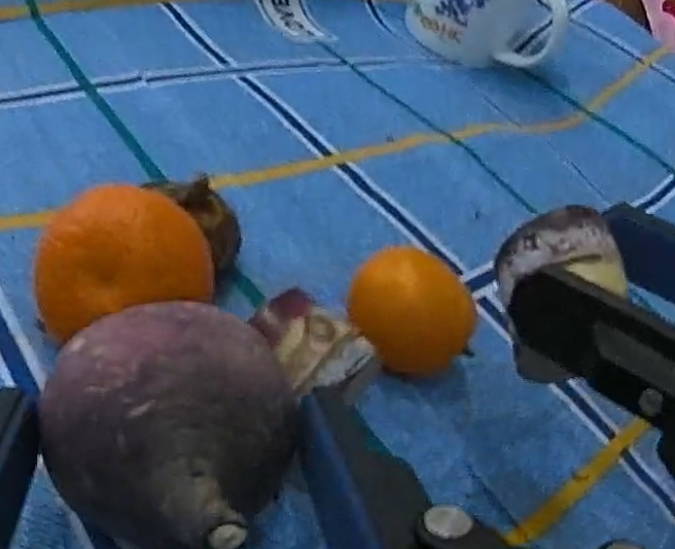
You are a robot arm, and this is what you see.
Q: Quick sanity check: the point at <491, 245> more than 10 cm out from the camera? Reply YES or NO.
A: YES
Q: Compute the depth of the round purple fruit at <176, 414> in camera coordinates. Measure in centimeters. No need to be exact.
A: I'd estimate 10 cm.
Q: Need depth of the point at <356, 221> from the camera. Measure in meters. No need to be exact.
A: About 0.23 m.
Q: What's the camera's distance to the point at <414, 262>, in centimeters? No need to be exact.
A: It's roughly 18 cm from the lens.
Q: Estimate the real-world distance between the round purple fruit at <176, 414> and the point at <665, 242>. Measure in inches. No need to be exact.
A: roughly 5 in
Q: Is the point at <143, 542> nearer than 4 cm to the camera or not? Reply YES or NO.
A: NO
